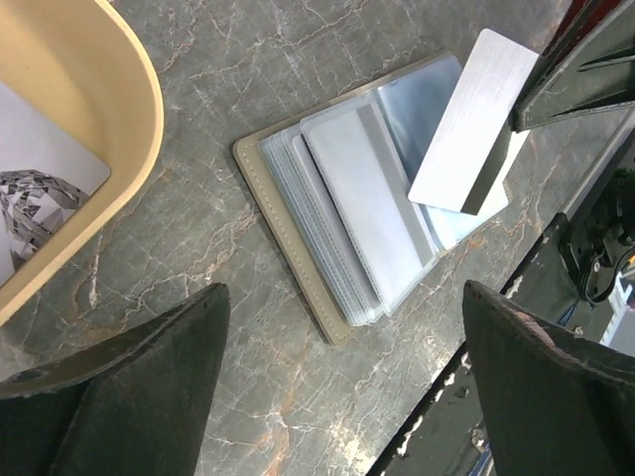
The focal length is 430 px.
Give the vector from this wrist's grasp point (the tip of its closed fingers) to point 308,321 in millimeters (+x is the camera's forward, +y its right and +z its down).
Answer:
(51, -14, 20)

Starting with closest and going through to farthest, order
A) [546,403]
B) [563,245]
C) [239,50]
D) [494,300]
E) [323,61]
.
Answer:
[546,403], [494,300], [239,50], [323,61], [563,245]

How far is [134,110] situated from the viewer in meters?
0.137

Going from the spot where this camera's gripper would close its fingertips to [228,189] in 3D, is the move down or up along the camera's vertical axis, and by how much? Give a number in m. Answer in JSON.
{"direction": "up", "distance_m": 0.039}

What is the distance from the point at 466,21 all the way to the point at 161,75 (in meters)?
0.201

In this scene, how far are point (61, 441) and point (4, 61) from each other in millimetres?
129

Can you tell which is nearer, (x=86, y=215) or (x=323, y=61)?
(x=86, y=215)

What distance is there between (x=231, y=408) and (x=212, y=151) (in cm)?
10.6

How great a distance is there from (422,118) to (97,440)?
20.4cm

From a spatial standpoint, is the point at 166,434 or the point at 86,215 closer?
the point at 166,434

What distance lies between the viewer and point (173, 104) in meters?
0.172

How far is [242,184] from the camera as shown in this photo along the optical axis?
0.608ft

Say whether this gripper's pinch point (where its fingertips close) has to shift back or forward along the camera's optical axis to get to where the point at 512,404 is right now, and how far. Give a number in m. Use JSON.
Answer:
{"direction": "back", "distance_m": 0.048}

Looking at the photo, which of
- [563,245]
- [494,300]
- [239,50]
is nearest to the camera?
[494,300]

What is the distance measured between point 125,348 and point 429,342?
183mm

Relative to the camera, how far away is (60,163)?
14.6 cm

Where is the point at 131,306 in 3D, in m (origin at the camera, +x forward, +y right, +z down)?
(0.161, -0.067, 0.025)

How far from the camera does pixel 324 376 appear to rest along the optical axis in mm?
203

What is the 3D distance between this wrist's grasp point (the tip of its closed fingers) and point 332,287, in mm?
48

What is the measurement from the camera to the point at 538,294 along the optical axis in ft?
0.978

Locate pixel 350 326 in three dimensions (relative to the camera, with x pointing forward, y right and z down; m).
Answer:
(0.206, 0.016, 0.043)

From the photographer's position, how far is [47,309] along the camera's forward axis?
5.84 inches

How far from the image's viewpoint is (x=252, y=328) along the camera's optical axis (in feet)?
0.607

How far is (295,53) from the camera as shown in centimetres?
20.2

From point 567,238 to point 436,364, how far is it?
161 mm

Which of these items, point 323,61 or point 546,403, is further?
point 323,61

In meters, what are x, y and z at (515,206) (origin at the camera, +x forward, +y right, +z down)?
(0.288, 0.138, -0.022)
